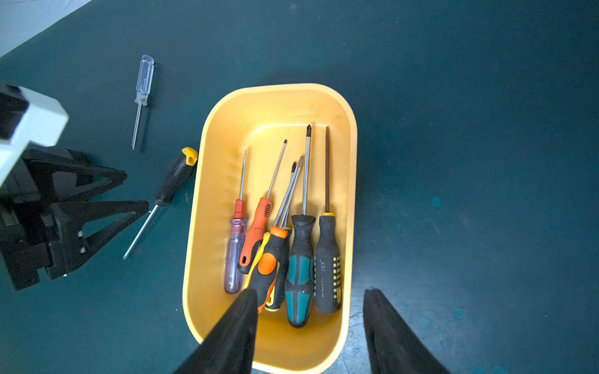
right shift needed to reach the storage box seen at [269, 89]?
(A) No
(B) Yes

(A) No

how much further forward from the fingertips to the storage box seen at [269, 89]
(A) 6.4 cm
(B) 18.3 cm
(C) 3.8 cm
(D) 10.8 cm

(B) 18.3 cm

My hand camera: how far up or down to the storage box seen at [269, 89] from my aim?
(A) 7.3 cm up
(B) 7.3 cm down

(A) 7.3 cm up

